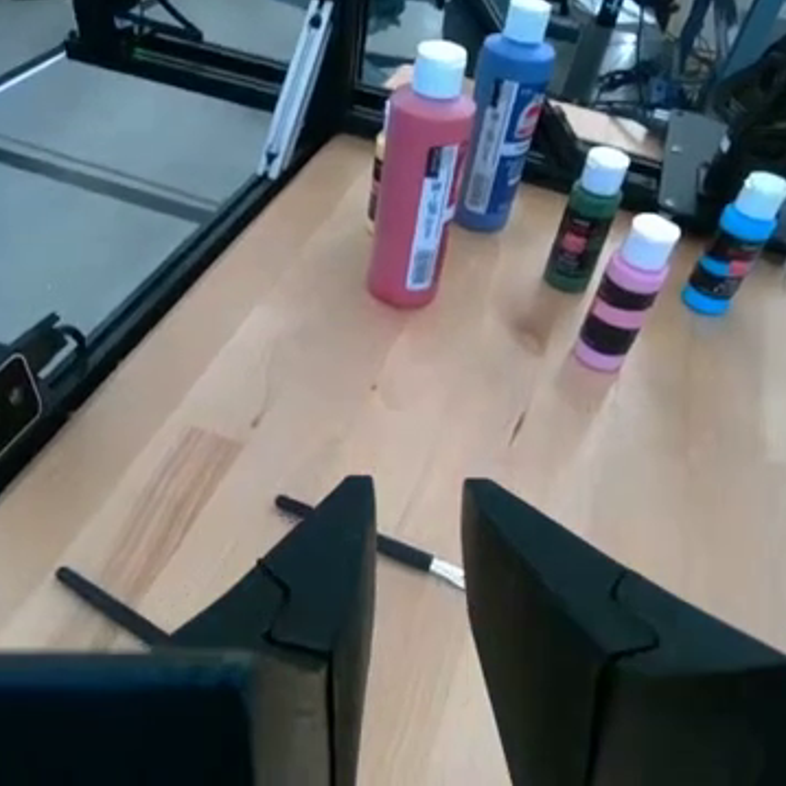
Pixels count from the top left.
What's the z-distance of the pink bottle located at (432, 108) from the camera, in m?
0.394

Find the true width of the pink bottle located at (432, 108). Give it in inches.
1.7

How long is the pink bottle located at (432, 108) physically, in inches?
6.4

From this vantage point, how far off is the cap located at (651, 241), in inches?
15.7

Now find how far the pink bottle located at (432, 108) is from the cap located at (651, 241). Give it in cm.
14.3

